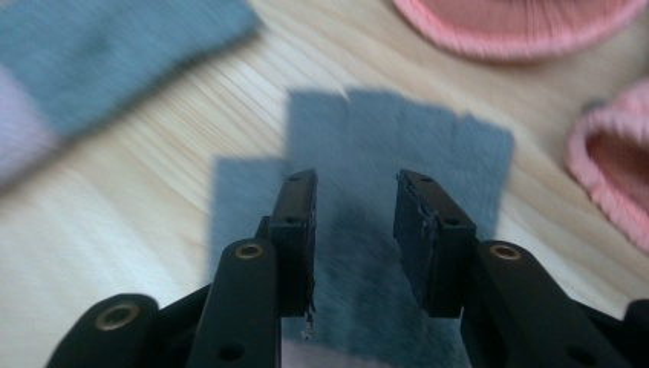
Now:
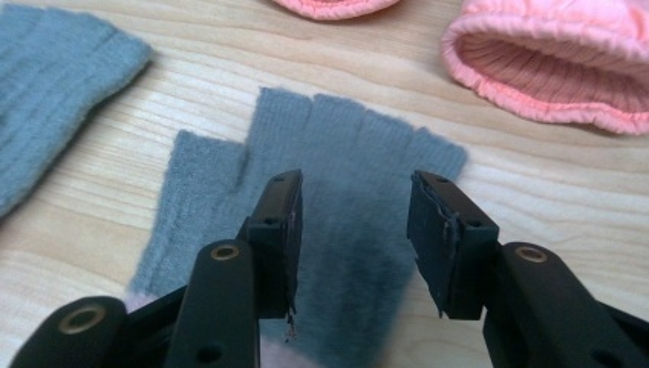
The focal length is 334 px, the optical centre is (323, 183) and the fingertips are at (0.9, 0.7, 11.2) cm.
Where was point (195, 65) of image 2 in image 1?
[293, 49]
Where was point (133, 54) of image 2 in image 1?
[236, 17]
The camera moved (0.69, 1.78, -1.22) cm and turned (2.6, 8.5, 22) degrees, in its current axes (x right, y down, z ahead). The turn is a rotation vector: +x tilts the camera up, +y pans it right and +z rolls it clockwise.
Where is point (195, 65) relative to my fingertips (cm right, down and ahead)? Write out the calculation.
Same point in image 1: (293, 49)
Lens distortion: small
With the camera's turn undone = (293, 49) rotated by (-2.6, -8.5, -22) degrees = (197, 92)
Disparity in y = 92 - 65 = 27 px
Pixels from centre = 92 - 183 = -91 px
Depth = (focal length * move down - pixels from centre * move ahead) / disparity = (334 * 1.78 - (-91) * (-1.22)) / 27 = (594.52 - 111.02) / 27 = 483.5 / 27 = 17.9 cm
Right of the camera ≈ -7.0 cm
Down from the camera ≈ -6.4 cm
From the fingertips = (right, down, depth) - fingertips = (-7.0, -6.4, 17.9) - (0.9, 0.7, 11.2) = (-7.9, -7.1, 6.7) cm
Between the fingers? no
